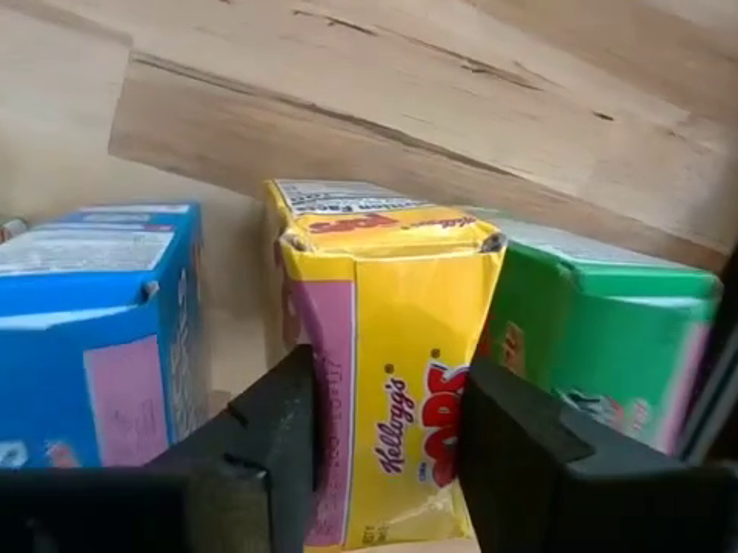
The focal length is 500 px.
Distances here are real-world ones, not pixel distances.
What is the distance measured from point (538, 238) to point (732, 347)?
20.1cm

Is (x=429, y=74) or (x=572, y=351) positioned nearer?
(x=572, y=351)

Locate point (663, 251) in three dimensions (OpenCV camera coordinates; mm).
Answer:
(149, -13, 262)

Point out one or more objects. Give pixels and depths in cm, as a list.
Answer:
- green carton [606, 346]: 10.8 cm
- blue carton [69, 329]: 8.0 cm

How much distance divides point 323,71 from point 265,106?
2.7cm

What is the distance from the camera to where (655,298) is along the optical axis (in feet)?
0.362

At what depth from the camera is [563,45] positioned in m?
0.218

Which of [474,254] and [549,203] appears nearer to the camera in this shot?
[474,254]

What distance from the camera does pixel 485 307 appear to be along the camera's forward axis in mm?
90

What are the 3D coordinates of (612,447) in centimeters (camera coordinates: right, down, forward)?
(3.0, 2.1, 6.3)

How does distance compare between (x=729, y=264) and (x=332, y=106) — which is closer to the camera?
(x=332, y=106)

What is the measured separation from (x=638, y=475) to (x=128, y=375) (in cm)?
7.7

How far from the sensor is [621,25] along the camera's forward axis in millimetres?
222

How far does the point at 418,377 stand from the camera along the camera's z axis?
91 millimetres

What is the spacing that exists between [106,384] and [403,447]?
5.5cm

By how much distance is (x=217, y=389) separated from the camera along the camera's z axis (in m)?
0.222

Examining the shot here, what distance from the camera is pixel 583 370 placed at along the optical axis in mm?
109

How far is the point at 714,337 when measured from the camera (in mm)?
273
